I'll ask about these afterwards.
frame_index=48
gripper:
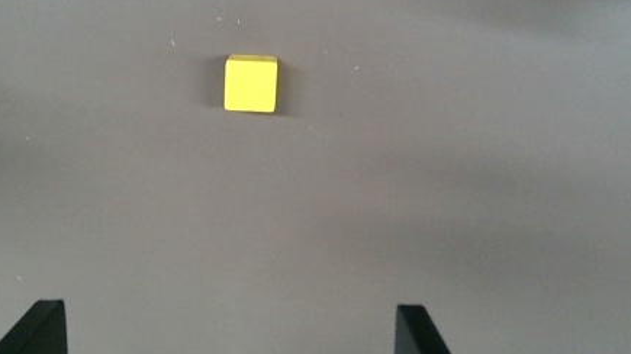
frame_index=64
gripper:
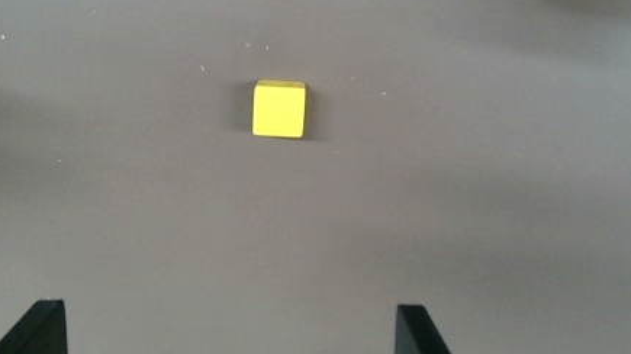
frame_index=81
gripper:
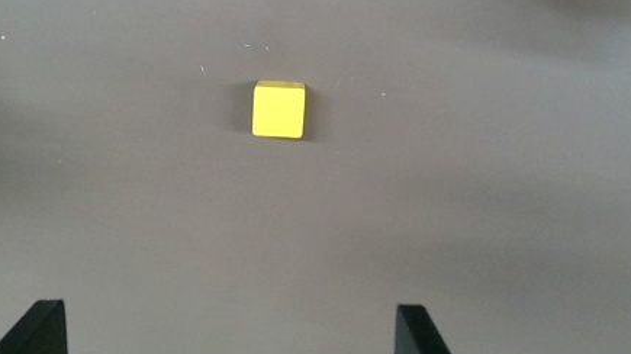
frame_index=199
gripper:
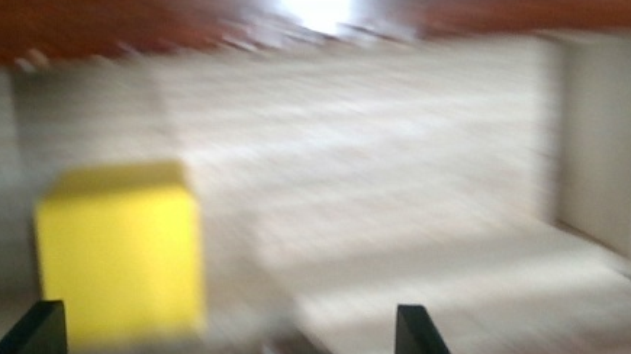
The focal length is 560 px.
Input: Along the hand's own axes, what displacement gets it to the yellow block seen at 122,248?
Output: 0.044 m left / 0.006 m up / 0.041 m forward
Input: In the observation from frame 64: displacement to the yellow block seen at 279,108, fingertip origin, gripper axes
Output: 0.020 m right / 0.021 m up / 0.390 m forward
